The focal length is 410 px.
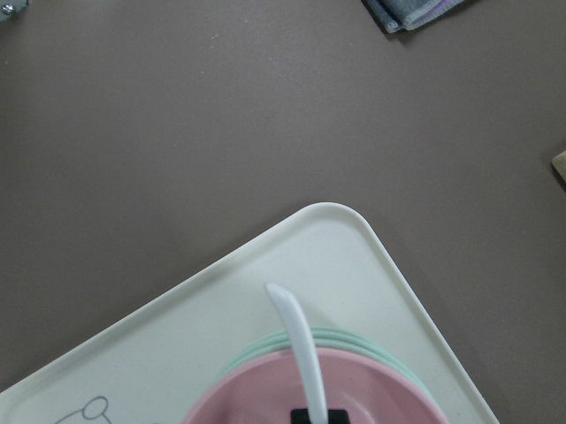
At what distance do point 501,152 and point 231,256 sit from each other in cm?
21.1

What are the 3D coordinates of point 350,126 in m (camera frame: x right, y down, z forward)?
(0.050, -0.063, 0.307)

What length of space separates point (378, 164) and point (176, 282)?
6.69 inches

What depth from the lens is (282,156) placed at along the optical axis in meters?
0.30

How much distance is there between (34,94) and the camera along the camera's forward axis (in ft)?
1.05

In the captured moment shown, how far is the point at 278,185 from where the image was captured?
301 mm

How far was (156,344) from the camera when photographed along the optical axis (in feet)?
0.93

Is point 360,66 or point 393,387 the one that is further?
point 360,66

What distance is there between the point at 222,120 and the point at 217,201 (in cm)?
6.3

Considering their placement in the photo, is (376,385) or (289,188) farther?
(289,188)

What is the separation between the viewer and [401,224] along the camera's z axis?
0.962 ft

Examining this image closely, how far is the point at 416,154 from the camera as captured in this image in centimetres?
30.1

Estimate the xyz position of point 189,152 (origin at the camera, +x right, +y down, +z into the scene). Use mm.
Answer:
(-71, -44, 308)

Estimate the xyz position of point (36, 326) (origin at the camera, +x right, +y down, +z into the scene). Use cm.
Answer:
(-17.7, 8.3, 29.1)

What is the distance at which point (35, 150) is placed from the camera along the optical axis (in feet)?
1.03

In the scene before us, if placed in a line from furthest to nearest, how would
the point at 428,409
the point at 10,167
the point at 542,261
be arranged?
1. the point at 10,167
2. the point at 542,261
3. the point at 428,409

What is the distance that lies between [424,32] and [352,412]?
0.28m

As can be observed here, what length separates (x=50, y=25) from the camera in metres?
0.33

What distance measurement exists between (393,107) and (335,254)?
0.12 m

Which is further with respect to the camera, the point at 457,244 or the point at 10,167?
the point at 10,167

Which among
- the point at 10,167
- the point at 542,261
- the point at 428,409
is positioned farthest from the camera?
the point at 10,167

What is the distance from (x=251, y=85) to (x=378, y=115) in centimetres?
10.0

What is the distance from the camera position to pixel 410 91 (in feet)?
1.01
